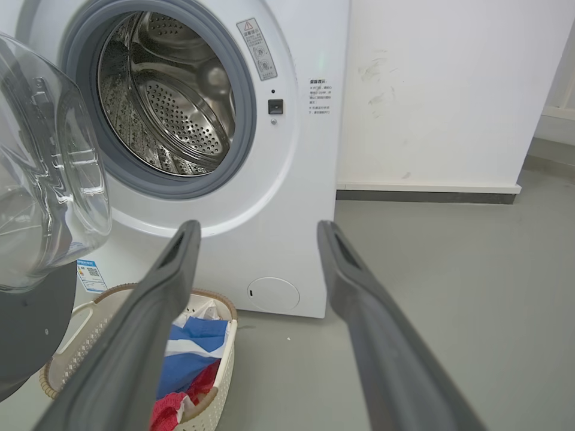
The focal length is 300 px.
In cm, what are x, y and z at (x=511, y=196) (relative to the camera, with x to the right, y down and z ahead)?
(78.3, -6.7, 111.4)

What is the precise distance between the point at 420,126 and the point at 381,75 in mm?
213

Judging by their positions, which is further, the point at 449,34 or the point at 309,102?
the point at 449,34

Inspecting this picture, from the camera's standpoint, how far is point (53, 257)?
26.6cm

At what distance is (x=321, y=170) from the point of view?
0.477 m

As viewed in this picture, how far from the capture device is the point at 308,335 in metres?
0.671

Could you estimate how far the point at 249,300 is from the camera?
0.663 m

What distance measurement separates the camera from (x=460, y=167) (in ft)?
3.529

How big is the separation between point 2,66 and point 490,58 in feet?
3.650

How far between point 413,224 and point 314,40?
31.38 inches

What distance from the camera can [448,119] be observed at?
995 millimetres

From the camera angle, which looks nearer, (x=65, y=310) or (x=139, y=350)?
(x=139, y=350)

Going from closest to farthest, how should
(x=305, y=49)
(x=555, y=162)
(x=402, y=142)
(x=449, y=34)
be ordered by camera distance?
1. (x=305, y=49)
2. (x=449, y=34)
3. (x=402, y=142)
4. (x=555, y=162)

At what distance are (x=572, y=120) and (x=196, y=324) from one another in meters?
1.685

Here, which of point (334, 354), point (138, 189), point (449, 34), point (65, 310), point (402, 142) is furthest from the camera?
point (402, 142)

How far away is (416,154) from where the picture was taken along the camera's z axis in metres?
1.064

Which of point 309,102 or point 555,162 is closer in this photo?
point 309,102

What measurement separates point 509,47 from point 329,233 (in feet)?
3.585

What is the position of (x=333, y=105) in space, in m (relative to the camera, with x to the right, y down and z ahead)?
(0.062, -0.154, 0.422)

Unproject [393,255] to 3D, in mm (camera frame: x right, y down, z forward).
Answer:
(303, 117, 896)

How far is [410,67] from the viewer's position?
92.5 centimetres

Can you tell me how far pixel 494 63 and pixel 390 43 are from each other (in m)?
0.301

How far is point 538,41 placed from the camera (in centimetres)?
85.7
